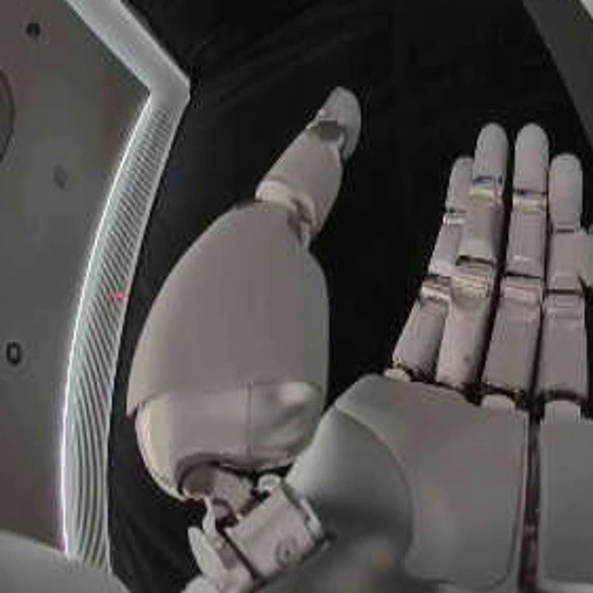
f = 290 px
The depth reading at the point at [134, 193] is 5.5 ft.
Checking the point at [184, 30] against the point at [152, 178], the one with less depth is the point at [184, 30].
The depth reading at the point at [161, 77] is 5.1 ft.
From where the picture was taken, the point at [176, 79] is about 5.4 ft away.
